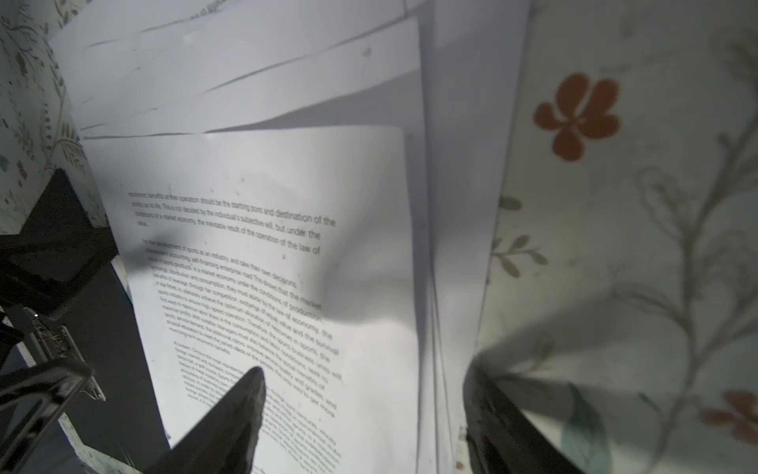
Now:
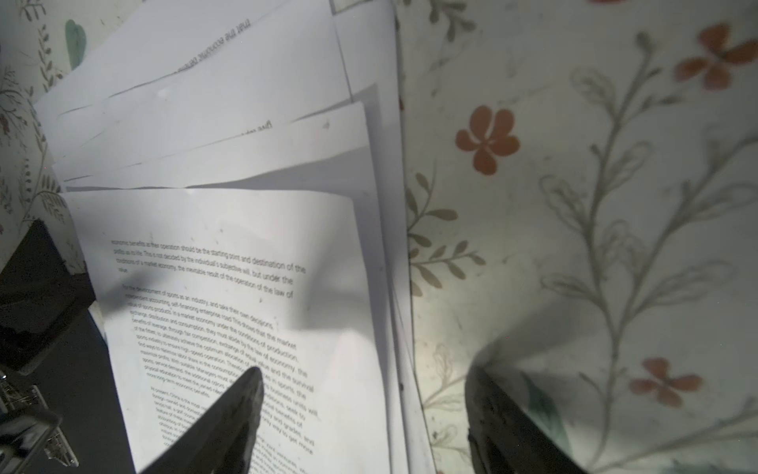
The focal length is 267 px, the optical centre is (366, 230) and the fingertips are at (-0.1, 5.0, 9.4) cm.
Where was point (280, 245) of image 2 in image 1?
[306, 194]
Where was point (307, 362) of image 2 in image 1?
[332, 324]
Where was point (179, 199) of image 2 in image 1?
[197, 146]
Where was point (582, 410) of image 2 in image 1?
[635, 431]
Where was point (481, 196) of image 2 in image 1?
[556, 185]
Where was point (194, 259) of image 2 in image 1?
[213, 212]
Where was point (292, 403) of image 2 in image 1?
[315, 366]
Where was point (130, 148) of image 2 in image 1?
[147, 93]
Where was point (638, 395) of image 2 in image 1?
[708, 426]
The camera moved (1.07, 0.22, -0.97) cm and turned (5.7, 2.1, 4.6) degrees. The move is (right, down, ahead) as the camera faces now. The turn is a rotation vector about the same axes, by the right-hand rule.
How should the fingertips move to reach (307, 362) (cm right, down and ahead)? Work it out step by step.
In image 1: (332, 324)
Lens distortion: small
Without the rotation = (332, 324) rotated by (-5.7, -2.1, -4.6) degrees = (329, 359)
Parallax in x = 329 − 307 = 22 px
Pixels from centre = 329 − 366 = -37 px
Depth = (focal length × move right − pixels from centre × move ahead) ÷ parallax = (267 × 1.07 − (-37) × (-0.97)) ÷ 22 = (285.69 − 35.89) ÷ 22 = 249.8 ÷ 22 = 11.4 cm
Right of the camera ≈ -2.5 cm
Down from the camera ≈ 5.3 cm
From the fingertips = (right, down, depth) − fingertips = (-2.5, 5.3, 11.4) − (-0.1, 5.0, 9.4) = (-2.4, 0.3, 2.0) cm
If I closed now, would that point be between the fingertips? no
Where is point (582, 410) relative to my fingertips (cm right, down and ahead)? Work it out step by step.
In image 1: (635, 431)
Lens distortion: small
Without the rotation = (635, 431) rotated by (-5.7, -2.1, -4.6) degrees = (653, 443)
Parallax in x = 653 − 582 = 71 px
Pixels from centre = 653 − 366 = 287 px
Depth = (focal length × move right − pixels from centre × move ahead) ÷ parallax = (267 × 1.07 − 287 × (-0.97)) ÷ 71 = (285.69 − (-278.39)) ÷ 71 = 564.08 ÷ 71 = 7.9 cm
Right of the camera ≈ 6.5 cm
Down from the camera ≈ 5.0 cm
From the fingertips = (right, down, depth) − fingertips = (6.5, 5.0, 7.9) − (-0.1, 5.0, 9.4) = (6.6, 0.0, -1.5) cm
If I closed now, would that point be between the fingertips? no
